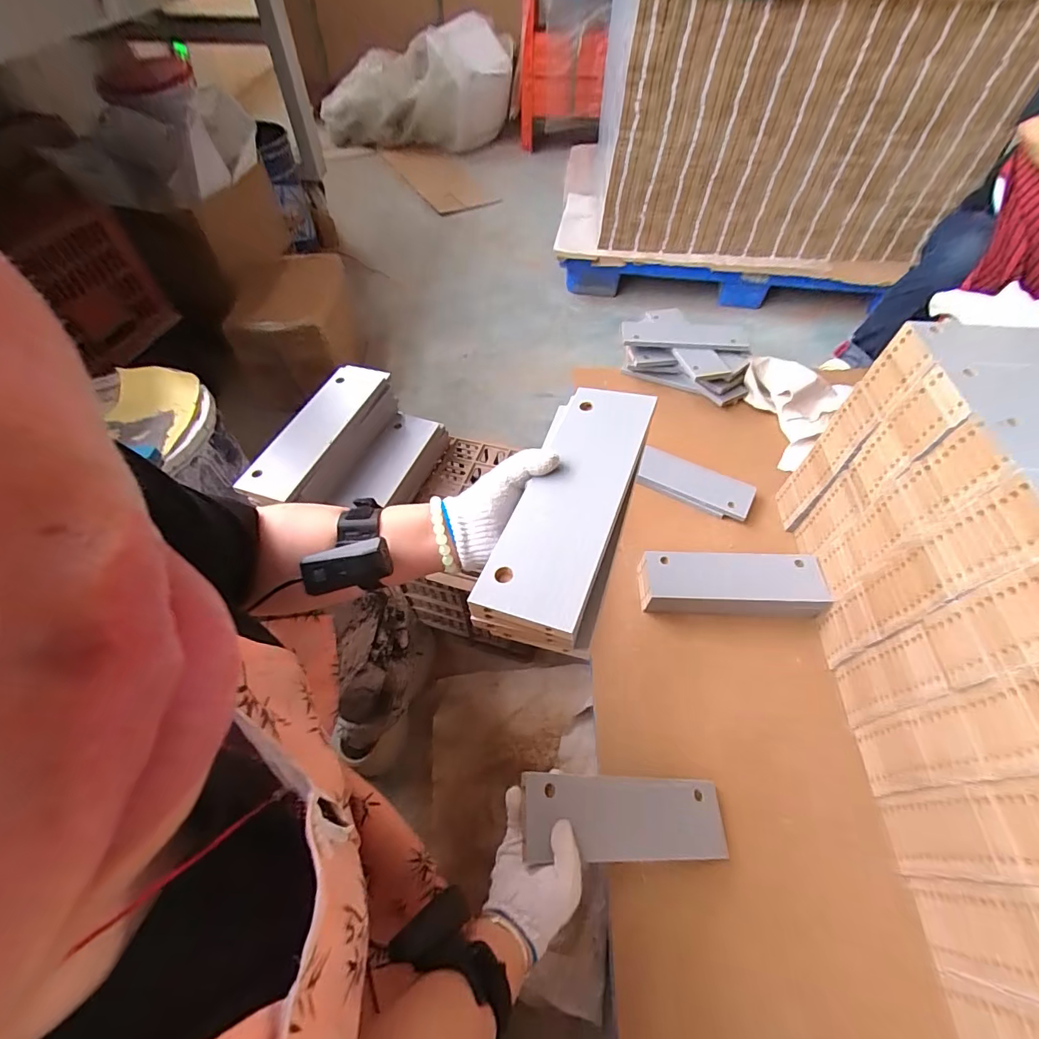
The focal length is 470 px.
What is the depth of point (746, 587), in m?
0.731
